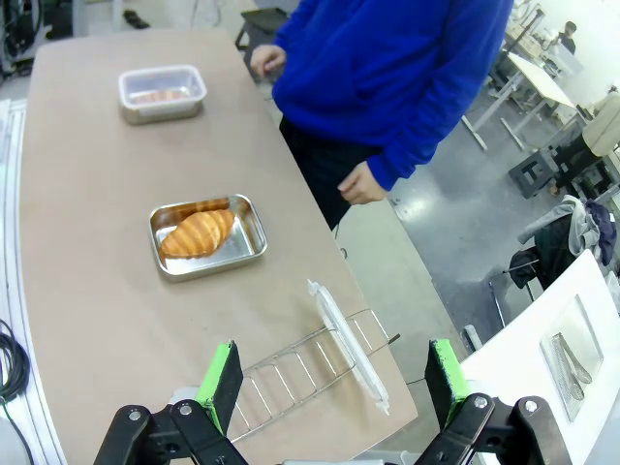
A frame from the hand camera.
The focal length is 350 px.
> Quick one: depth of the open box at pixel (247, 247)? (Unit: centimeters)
63.6 cm
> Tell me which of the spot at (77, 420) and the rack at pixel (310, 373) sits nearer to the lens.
the spot at (77, 420)
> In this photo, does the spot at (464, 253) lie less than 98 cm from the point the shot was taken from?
no
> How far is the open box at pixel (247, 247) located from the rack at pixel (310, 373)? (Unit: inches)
9.9 in
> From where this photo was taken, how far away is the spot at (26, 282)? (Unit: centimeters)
44.9 cm
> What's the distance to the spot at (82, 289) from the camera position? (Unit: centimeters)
48.8 cm
